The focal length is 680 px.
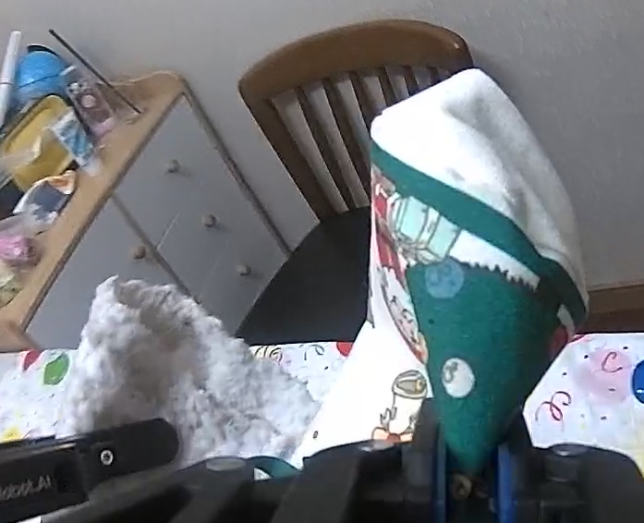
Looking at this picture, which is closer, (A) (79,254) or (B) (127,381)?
(B) (127,381)

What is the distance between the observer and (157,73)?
4.207ft

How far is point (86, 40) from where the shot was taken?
4.187 feet

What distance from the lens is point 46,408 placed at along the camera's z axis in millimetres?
765

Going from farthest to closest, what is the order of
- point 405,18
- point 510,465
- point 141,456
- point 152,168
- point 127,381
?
point 152,168, point 405,18, point 127,381, point 141,456, point 510,465

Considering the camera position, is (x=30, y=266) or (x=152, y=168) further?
(x=152, y=168)

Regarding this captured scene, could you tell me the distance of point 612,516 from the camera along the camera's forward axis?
0.072m

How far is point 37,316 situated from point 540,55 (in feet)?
2.850

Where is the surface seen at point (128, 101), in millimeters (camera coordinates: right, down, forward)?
(-374, -296, 1247)

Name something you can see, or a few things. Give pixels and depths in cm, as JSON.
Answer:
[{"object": "printed cloth", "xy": [479, 255], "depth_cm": 9.9}]

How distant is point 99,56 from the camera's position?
51.13 inches

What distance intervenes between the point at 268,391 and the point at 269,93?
3.267 ft

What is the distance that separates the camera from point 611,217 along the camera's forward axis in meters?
1.223

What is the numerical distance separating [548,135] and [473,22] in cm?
25.0

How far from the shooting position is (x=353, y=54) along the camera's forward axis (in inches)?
43.00

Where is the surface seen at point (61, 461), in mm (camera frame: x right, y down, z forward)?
(-76, 56, 181)

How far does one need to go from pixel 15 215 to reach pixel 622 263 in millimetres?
1131

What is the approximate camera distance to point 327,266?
1222mm
